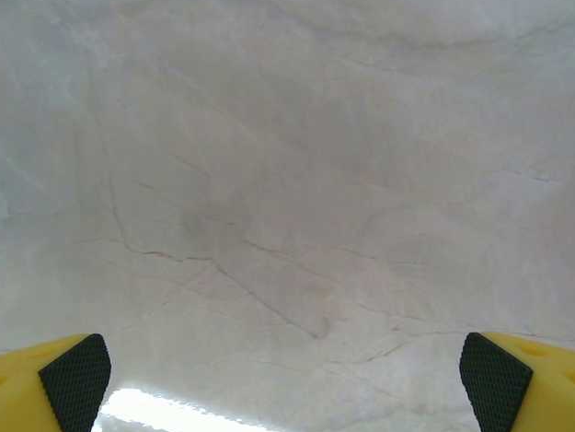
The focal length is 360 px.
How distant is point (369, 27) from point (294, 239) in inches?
4.27

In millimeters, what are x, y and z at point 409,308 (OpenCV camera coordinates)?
(58, 44, 173)

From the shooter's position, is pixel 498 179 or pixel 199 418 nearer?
pixel 199 418

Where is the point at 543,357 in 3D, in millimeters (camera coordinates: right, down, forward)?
(52, 29, 74)

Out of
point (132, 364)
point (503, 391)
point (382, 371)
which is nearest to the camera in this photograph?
point (503, 391)

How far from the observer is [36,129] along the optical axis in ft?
0.474

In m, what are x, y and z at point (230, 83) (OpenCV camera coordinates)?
(-0.025, -0.059, 0.160)

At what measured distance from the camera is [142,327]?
0.491ft

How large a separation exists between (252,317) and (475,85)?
159mm

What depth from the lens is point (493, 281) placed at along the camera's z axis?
7.17 inches

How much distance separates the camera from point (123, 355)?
0.148 metres

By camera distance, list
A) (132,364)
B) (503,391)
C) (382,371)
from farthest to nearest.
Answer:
1. (382,371)
2. (132,364)
3. (503,391)

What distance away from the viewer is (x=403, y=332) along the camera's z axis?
17.2 cm

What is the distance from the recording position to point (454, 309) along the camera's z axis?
17.8cm

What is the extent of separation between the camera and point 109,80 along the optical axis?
0.151 m

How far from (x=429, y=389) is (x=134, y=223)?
15.6cm

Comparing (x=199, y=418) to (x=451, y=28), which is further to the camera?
(x=451, y=28)

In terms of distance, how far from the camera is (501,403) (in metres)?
0.079

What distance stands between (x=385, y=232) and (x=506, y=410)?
0.101 m

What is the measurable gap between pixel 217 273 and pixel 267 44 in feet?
0.346

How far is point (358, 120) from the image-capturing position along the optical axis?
0.171 meters

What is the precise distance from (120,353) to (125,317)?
0.049ft

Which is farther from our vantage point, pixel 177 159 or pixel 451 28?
pixel 451 28
